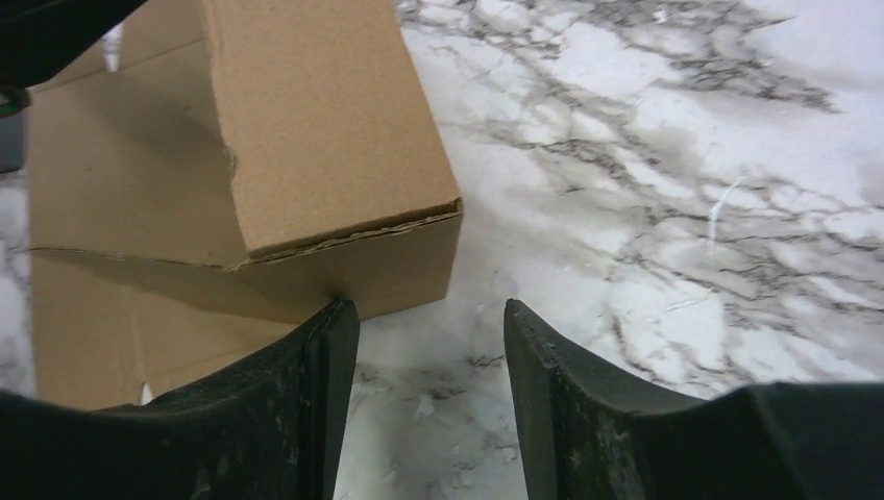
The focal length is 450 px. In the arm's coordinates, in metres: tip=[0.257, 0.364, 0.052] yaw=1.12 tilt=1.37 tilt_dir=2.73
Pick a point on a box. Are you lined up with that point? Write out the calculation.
Box: pixel (247, 195)
Spot straight below the gripper: (428, 310)
Offset right in the image ~ -0.028 m
Offset up in the image ~ 0.008 m
Image right, in the arm's axes = (cos(yaw), sin(yaw)) = (cos(1.12), sin(1.12)) = (0.436, 0.900)
Image up, in the arm's axes = (-sin(yaw), cos(yaw)) = (-0.900, 0.436)
Move = offset right * image right + offset up * image up = -0.028 * (0.436, 0.900) + 0.008 * (-0.900, 0.436) = (-0.019, -0.022) m
Target = tip + move = (0.257, 0.364) + (-0.019, -0.022) = (0.238, 0.342) m
Distance to move = sqrt((-0.019)**2 + (-0.022)**2) = 0.029 m
Lined up (within 0.02 m)? 0.029 >= 0.02, so no
